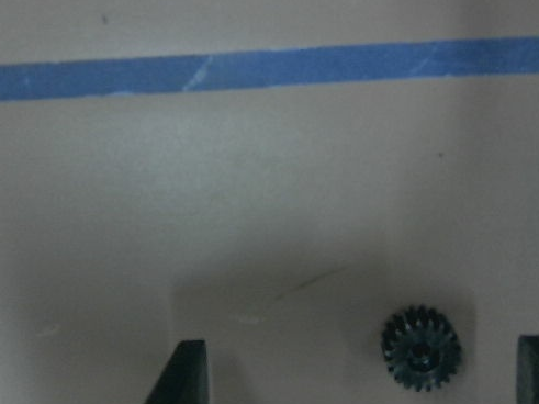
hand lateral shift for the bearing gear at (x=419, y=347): 0.017 m to the right.
